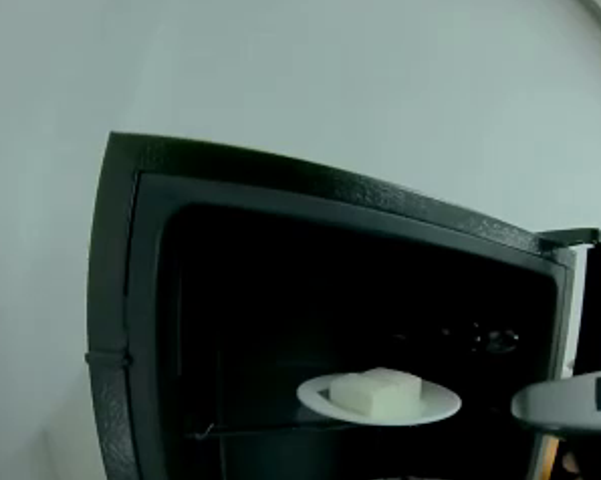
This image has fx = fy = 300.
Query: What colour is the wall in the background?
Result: Pale grey-green
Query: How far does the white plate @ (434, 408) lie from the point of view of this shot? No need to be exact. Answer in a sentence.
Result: From the lens, the white plate @ (434, 408) is about 22 cm away.
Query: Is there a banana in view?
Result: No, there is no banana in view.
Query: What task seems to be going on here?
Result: Putting in or taking out a plate
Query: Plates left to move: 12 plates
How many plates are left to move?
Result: There are 12 plates left to move.
